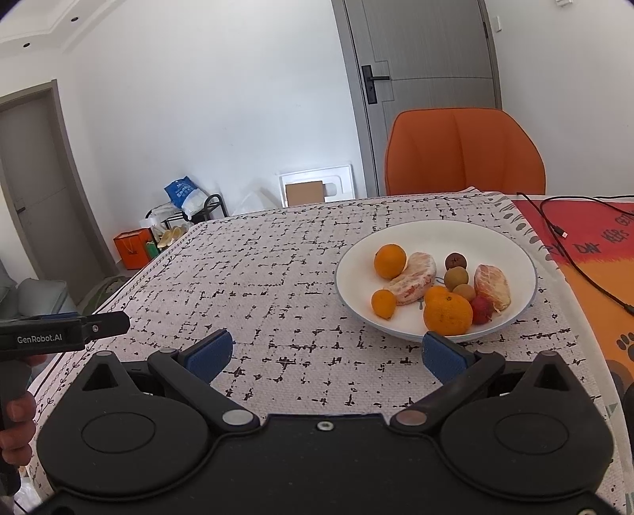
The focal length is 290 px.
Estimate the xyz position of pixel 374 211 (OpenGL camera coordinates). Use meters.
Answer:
(0.083, 0.087, -0.504)

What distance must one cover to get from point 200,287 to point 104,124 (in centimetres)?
250.2

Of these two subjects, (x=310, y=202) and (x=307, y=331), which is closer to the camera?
(x=307, y=331)

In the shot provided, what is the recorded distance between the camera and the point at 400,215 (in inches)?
18.32

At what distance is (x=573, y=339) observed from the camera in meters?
0.190

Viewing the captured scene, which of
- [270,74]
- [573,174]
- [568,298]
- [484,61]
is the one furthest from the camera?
[270,74]

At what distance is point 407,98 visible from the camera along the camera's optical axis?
142.7cm

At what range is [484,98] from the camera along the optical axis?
131.8 centimetres

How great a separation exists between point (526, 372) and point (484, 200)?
18.65 inches

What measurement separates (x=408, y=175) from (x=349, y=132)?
41.01 inches

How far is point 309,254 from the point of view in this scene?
409 mm

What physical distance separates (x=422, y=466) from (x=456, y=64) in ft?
5.920

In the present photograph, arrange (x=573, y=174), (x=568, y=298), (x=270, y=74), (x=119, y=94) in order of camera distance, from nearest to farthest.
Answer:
(x=568, y=298), (x=573, y=174), (x=270, y=74), (x=119, y=94)

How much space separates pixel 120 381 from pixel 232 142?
1.969m

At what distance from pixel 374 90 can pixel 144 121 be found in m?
1.674

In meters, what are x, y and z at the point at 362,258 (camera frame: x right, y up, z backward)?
(0.041, 0.004, -0.333)

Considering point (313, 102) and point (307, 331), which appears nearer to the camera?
point (307, 331)

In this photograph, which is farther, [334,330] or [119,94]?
[119,94]

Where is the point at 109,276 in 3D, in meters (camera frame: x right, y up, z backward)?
(-2.062, -0.137, -2.274)

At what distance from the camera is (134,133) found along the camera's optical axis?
70.89 inches

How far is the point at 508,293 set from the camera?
0.808 ft

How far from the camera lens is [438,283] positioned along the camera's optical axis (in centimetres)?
30.2

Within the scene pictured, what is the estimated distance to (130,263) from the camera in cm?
224.7
